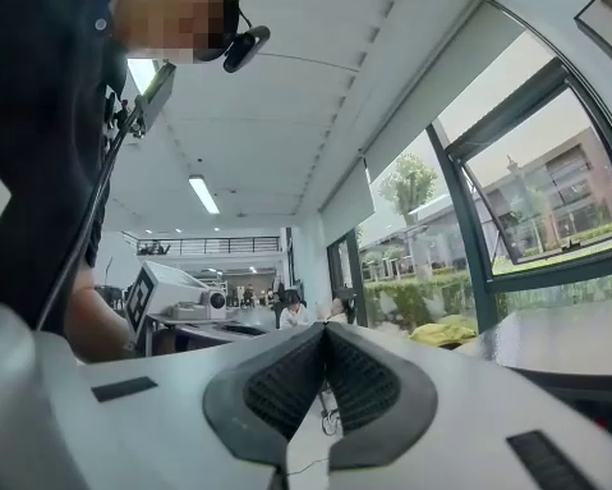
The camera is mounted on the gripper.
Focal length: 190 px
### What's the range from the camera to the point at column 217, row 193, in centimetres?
approximately 318.0 cm

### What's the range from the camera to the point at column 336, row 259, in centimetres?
approximately 320.3 cm

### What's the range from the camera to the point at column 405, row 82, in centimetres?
approximately 107.8 cm

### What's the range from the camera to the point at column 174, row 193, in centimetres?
approximately 298.4 cm

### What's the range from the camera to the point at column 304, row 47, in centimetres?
approximately 106.5 cm

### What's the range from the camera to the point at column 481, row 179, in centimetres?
approximately 87.8 cm

